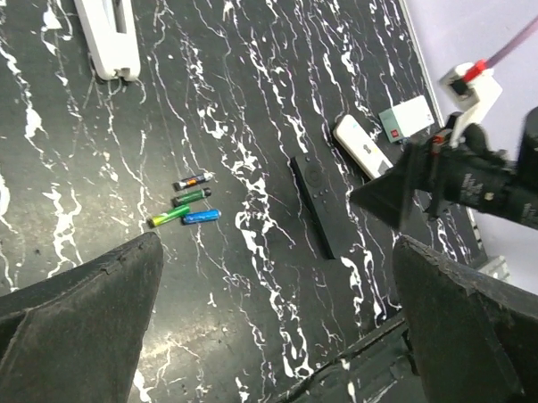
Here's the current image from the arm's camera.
<question>How far ahead along the tool axis is the black remote control from the TCP? Use a full sentence.</question>
<answer>Only counting the approach direction, the black remote control is forward of the fingertip plane by 24.6 centimetres.</answer>
<question>The black remote control right of the gripper?</question>
<answer>yes</answer>
